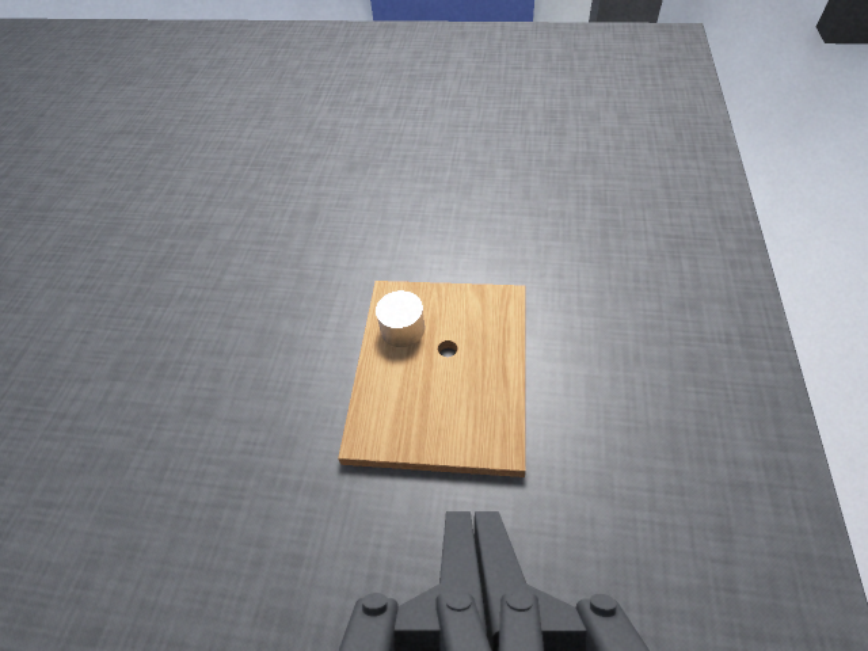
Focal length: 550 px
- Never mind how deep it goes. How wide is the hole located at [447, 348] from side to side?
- 1.7 centimetres.
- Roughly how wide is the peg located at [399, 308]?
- 3.8 centimetres.
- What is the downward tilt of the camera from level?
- 53 degrees.
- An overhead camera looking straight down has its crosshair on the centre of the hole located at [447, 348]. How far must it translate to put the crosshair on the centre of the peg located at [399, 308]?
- 4.4 centimetres.
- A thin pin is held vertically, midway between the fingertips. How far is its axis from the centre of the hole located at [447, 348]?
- 21.7 centimetres.
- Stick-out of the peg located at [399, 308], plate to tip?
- 2.8 centimetres.
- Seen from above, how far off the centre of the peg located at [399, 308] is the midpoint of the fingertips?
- 24.4 centimetres.
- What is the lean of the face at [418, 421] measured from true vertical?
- 90 degrees.
